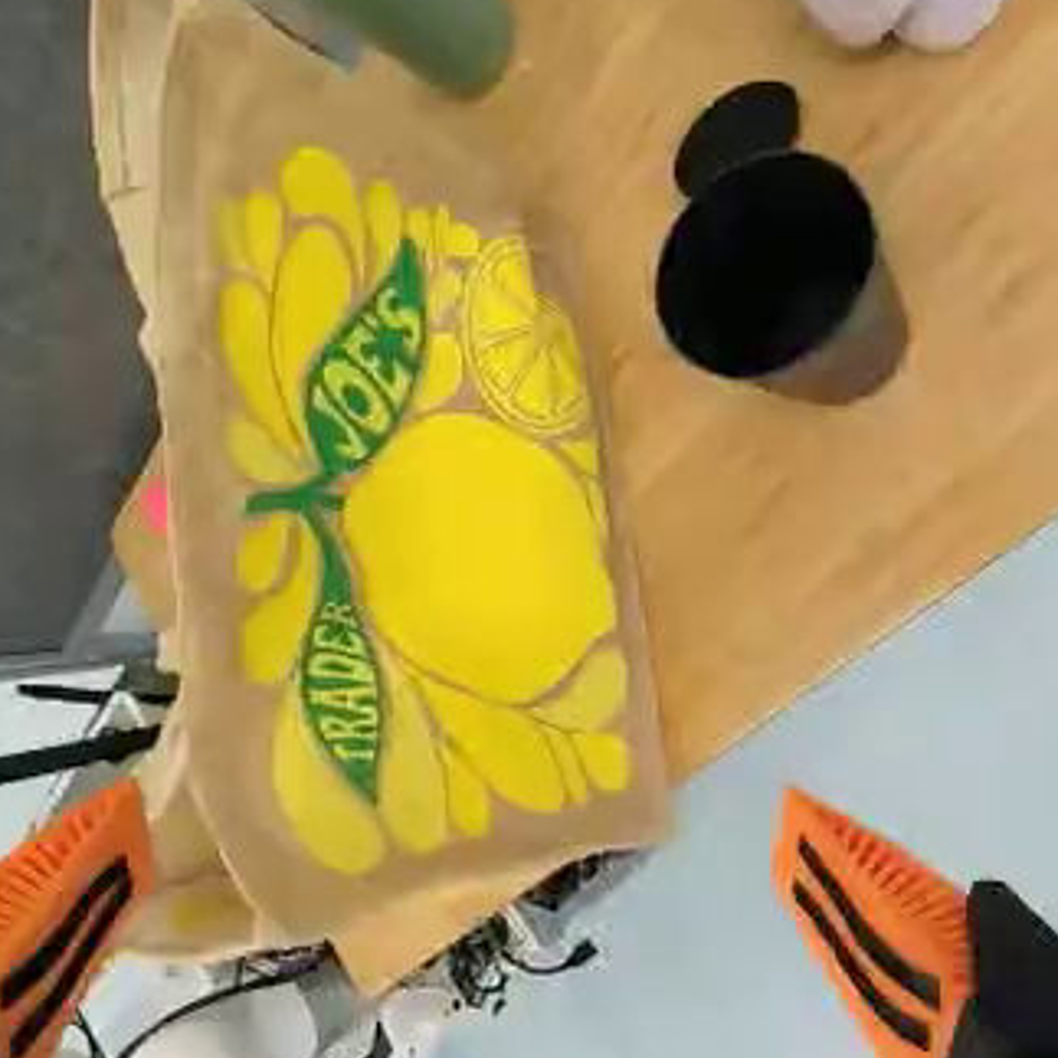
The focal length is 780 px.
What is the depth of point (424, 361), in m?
0.451
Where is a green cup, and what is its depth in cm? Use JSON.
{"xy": [424, 24], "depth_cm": 49.8}
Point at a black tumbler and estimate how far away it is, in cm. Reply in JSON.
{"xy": [774, 293], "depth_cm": 41.2}
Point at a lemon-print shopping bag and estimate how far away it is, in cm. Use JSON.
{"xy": [417, 689], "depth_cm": 42.1}
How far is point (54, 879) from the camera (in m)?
0.142
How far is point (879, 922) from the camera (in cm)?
13.7
